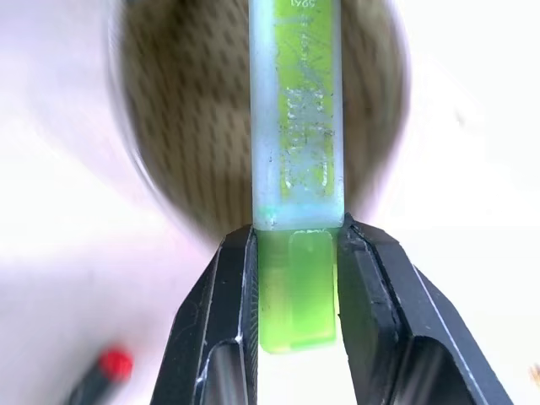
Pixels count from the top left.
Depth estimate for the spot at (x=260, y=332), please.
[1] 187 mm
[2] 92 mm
2
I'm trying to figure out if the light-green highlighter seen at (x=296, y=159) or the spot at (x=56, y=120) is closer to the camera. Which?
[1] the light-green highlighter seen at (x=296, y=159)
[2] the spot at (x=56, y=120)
1
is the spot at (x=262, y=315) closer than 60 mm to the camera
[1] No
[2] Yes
1
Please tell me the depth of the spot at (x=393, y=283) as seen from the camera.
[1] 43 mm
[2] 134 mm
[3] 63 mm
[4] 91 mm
3
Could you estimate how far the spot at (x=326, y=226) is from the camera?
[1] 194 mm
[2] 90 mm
2
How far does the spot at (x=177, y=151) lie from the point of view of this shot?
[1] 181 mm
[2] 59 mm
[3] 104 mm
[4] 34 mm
1
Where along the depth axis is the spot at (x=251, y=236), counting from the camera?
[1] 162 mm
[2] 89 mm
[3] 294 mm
2
